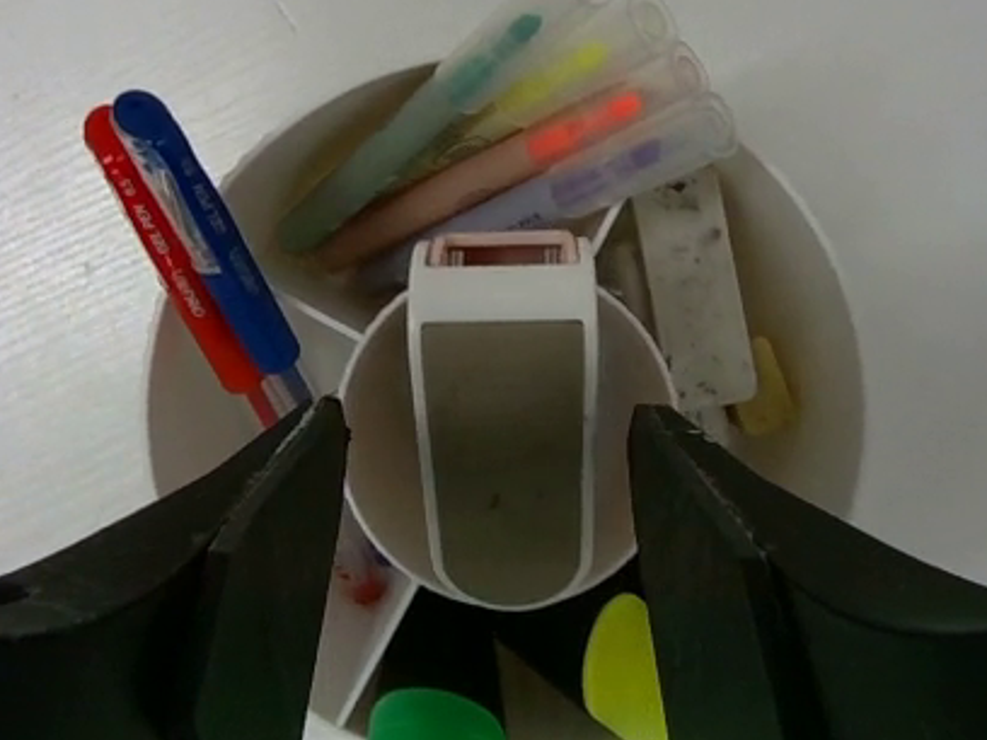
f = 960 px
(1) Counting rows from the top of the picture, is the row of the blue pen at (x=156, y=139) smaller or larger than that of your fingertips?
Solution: smaller
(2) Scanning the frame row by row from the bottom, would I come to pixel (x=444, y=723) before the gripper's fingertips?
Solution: yes
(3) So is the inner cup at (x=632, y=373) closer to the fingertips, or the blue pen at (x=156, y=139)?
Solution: the inner cup
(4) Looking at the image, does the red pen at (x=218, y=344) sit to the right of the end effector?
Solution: no
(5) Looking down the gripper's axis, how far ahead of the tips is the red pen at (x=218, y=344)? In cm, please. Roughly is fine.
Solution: 3 cm
